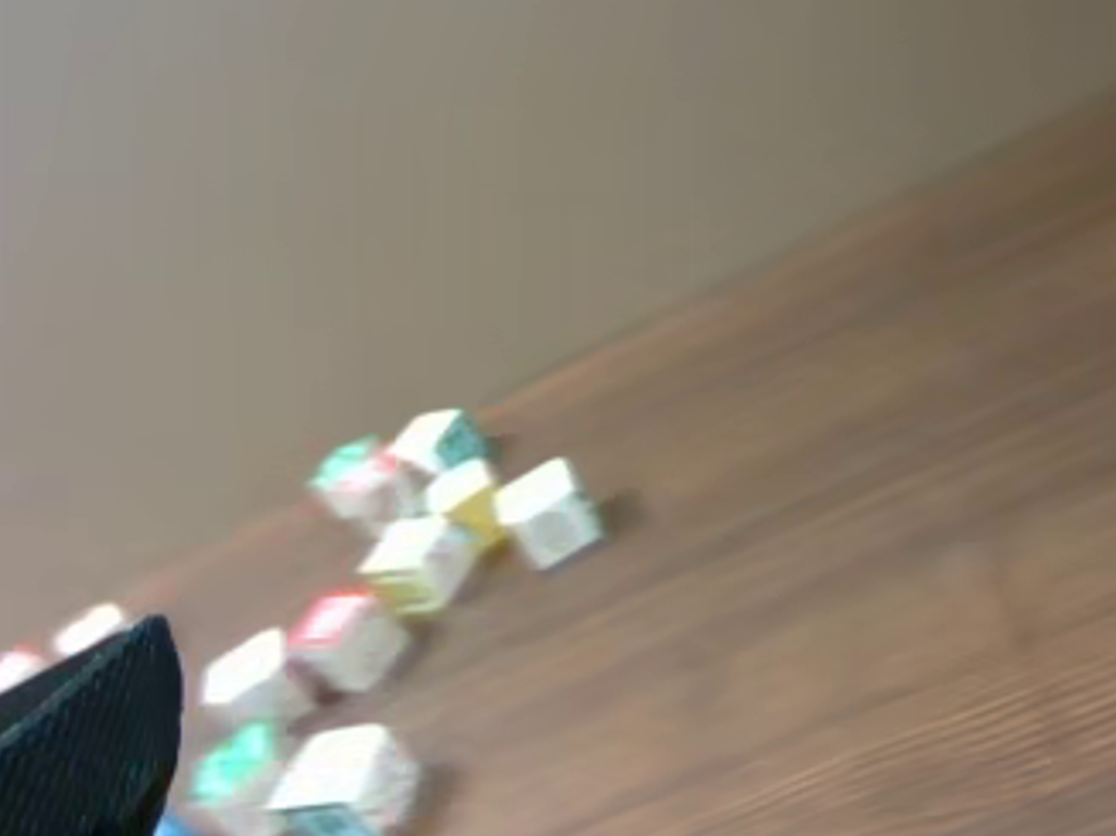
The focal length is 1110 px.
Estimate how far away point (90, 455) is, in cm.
64.9
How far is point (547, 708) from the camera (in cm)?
39.4
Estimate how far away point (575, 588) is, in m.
0.450
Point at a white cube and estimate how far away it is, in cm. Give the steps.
Pixel: (349, 789)
Edge pixels: (297, 753), (405, 825)
Span in the image = sqrt((405 - 297)^2 + (825 - 753)^2) = 130 px
True span ≈ 4.5 cm
Distance = focal length * true span / span in the image = 1110 * 4.5 / 130 = 38.4 cm
